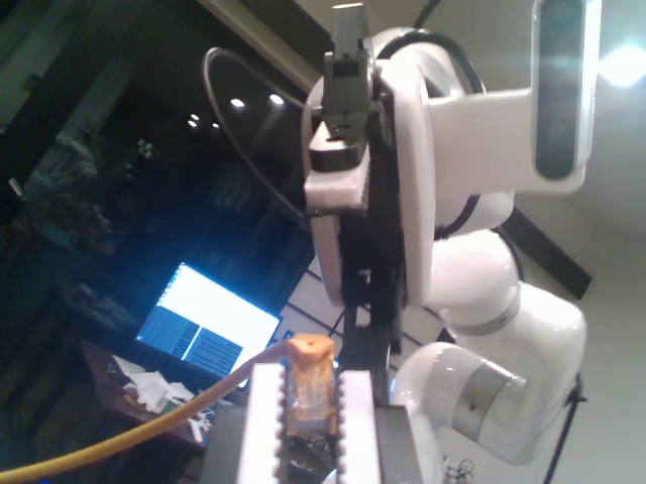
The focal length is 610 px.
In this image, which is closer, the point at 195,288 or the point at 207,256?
the point at 195,288

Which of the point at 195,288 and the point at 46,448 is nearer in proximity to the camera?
the point at 46,448

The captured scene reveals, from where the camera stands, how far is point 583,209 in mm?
2971

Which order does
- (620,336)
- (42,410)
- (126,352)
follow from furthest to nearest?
(620,336)
(126,352)
(42,410)

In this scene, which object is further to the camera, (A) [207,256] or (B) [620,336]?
(B) [620,336]

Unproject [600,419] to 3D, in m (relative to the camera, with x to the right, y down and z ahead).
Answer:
(1.181, 0.743, 2.660)

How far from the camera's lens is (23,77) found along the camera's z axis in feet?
7.45

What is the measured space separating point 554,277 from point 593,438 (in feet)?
2.53

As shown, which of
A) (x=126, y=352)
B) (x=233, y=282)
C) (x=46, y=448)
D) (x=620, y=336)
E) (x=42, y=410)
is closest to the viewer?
(x=46, y=448)

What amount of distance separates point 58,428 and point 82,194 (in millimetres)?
894

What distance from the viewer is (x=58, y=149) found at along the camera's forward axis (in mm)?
2318

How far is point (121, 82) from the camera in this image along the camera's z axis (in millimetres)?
2367

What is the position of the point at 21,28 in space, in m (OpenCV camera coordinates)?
(-1.099, -0.792, 2.254)

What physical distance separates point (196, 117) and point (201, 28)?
33.4cm

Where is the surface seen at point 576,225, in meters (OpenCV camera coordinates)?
(1.238, -0.104, 3.038)

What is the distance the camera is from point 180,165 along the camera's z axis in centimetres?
244.8

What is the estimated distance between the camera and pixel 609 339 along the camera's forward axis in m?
2.84

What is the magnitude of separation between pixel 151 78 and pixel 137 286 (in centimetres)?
80.7

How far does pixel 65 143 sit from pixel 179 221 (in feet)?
1.65

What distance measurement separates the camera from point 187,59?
240.7 cm

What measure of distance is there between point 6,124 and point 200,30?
79.1 centimetres

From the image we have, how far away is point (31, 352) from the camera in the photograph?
2258mm

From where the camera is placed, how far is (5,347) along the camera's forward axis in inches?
88.37
